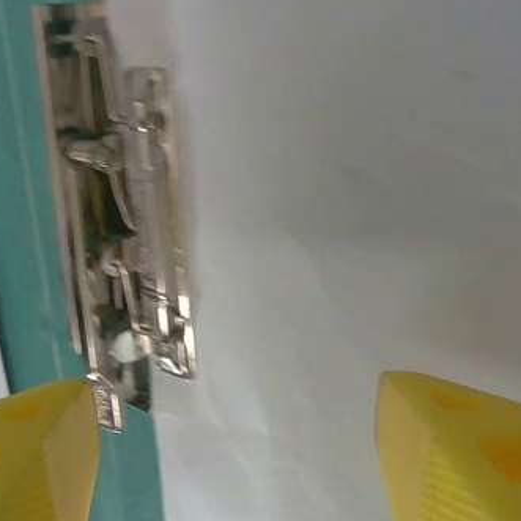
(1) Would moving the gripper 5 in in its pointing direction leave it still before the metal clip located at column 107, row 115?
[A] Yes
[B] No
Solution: B
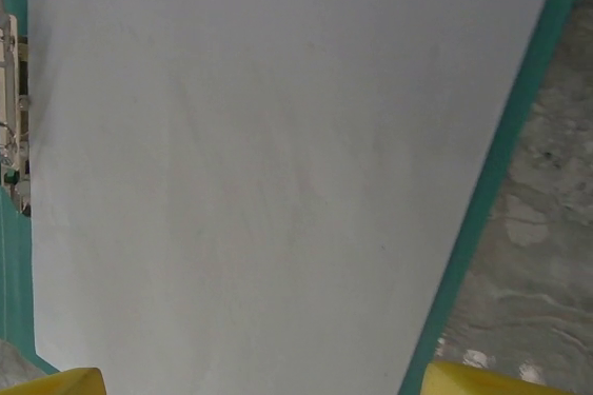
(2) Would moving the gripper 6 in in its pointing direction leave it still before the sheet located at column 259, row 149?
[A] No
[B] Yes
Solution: A
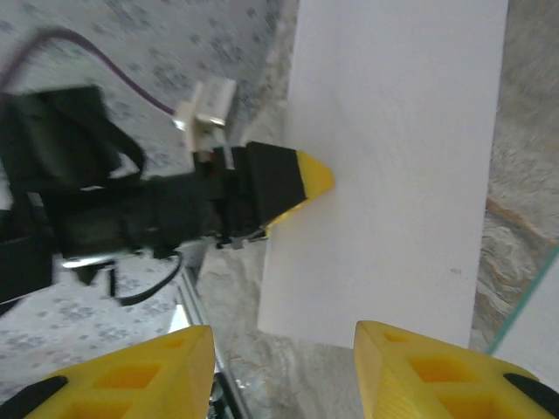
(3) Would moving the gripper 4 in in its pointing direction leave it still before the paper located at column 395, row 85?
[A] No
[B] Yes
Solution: B
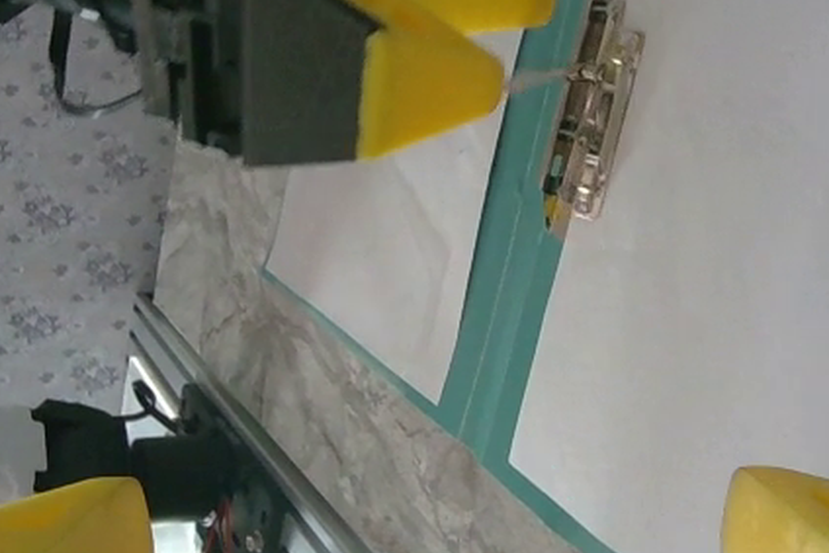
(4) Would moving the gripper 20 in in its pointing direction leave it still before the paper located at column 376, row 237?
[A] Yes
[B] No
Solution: B
